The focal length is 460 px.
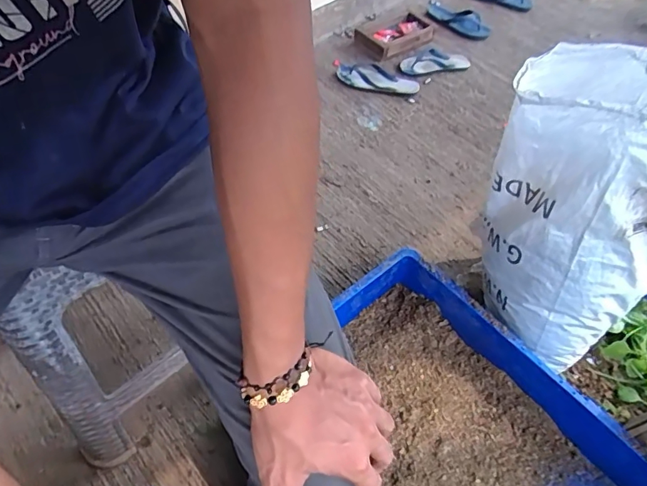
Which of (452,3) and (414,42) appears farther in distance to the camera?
(452,3)

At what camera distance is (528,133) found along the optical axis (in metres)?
0.668

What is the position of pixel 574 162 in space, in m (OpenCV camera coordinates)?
(0.352, -0.113, 0.649)

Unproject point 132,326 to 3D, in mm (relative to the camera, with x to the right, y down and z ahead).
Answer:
(-388, 170, 941)

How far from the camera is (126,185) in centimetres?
38.5

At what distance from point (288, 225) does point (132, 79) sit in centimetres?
21.9

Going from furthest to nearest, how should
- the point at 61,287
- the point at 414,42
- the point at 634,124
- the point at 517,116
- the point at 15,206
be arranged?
the point at 414,42
the point at 517,116
the point at 634,124
the point at 61,287
the point at 15,206

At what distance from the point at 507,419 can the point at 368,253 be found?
0.450 m

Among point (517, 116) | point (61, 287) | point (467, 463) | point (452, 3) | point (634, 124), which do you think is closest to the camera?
point (61, 287)

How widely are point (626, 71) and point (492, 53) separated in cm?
112.9

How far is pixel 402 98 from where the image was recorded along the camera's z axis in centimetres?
145.3

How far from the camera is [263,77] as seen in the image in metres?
0.236

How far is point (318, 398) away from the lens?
1.126 ft

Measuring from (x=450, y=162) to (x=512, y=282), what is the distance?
560 mm

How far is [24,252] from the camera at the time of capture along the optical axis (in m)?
0.381

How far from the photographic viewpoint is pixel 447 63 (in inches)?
61.22

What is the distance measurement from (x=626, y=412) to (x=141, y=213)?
96.7 cm

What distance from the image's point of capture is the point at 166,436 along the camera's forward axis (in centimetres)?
82.3

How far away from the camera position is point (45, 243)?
14.96 inches

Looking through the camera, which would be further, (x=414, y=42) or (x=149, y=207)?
(x=414, y=42)

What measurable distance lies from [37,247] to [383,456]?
0.333m

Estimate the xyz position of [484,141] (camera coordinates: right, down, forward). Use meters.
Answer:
(0.472, -0.296, 1.353)

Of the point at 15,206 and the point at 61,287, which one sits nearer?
the point at 15,206
